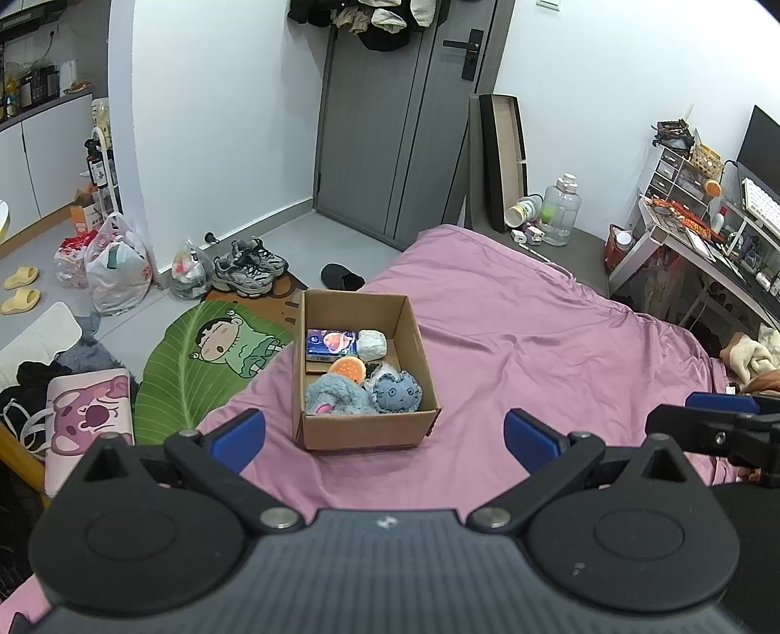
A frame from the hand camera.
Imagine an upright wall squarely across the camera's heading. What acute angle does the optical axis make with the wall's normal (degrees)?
43

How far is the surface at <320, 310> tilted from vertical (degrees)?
3

